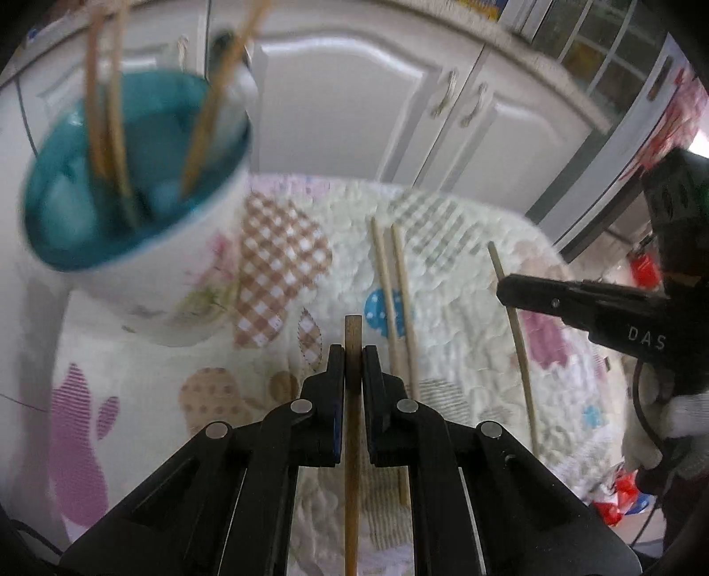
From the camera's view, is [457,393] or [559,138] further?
[559,138]

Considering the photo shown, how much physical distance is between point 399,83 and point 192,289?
45.8 centimetres

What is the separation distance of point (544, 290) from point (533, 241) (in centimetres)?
26.2

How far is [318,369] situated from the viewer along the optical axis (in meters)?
0.171

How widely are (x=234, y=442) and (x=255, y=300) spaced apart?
13.0cm

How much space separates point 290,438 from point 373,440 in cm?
2.4

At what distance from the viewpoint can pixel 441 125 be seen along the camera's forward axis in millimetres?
443

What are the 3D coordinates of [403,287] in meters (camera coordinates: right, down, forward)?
(0.042, -0.002, 0.217)

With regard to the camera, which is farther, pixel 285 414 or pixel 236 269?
pixel 236 269

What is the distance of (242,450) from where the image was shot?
0.063 meters

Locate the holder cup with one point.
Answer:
(132, 212)

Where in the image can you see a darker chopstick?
[353, 336]

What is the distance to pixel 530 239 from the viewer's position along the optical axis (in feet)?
1.047

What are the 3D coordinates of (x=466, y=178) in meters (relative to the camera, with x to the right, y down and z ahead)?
(0.279, -0.269, 0.579)

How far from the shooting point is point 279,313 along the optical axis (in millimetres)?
184

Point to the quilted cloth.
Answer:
(465, 275)

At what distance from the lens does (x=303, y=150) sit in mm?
460

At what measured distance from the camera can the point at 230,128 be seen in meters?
0.088

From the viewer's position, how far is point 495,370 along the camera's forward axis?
0.202m

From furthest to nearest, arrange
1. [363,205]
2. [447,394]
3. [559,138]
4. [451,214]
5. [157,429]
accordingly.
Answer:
[559,138] > [451,214] > [363,205] > [447,394] > [157,429]
